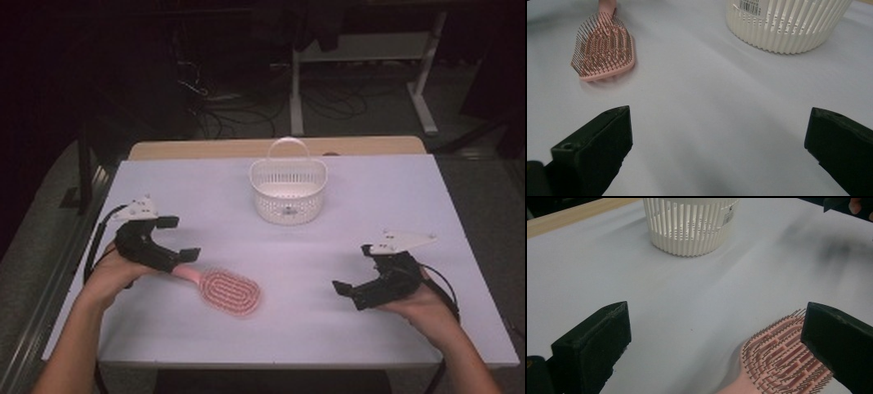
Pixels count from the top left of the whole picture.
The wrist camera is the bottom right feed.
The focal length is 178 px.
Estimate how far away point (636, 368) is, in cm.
16.9
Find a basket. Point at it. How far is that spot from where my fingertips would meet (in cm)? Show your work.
Where the fingertips would meet: pixel (714, 307), depth ≈ 11.4 cm
Basket: pixel (690, 222), depth ≈ 22.7 cm
Ahead = object depth - fingertip depth = 22.7 - 11.4 = 11.3 cm
Right of the fingertips ≈ -2.2 cm
Down from the fingertips ≈ -10.2 cm
Straight-line distance = √(ahead² + right² + down²) = √(11.3² + (-2.2)² + (-10.2)²) = 15.4 cm
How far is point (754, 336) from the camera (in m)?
0.200
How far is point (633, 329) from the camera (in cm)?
19.3
